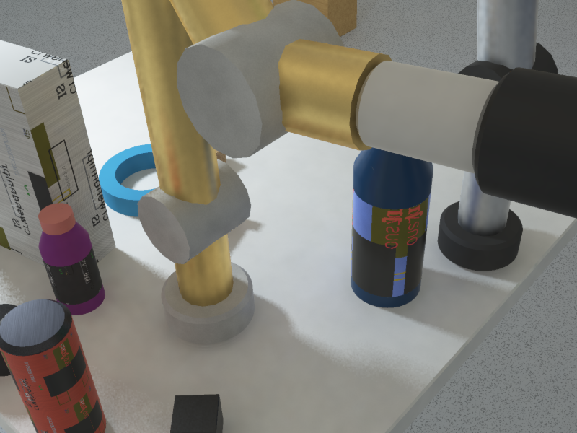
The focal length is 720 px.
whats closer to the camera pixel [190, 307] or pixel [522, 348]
The nearer to the camera, of pixel [190, 307] and pixel [522, 348], is pixel [190, 307].
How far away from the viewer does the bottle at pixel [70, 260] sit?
The bottle at pixel [70, 260] sits 65.6 cm from the camera.
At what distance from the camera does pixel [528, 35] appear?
From the lens, pixel [528, 35] is about 58.9 cm away.
